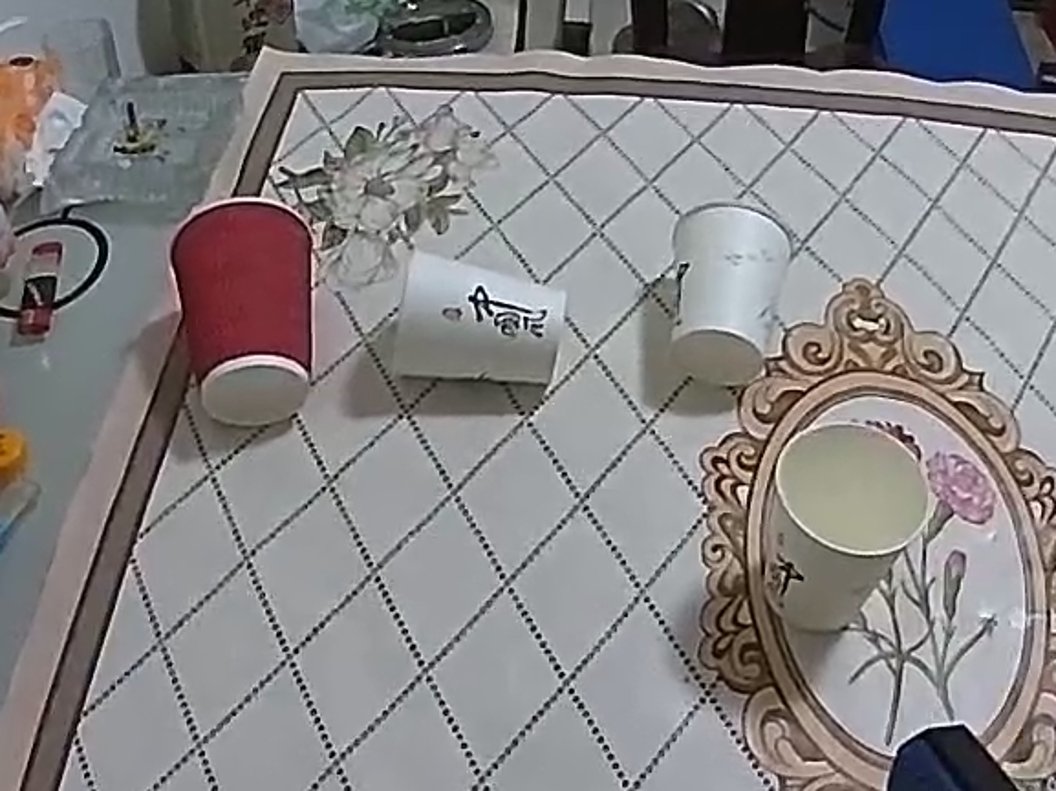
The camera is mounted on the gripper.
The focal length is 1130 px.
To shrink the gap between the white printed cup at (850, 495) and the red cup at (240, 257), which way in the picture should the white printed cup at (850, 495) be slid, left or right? left
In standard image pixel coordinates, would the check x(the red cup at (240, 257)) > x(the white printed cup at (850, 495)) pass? no
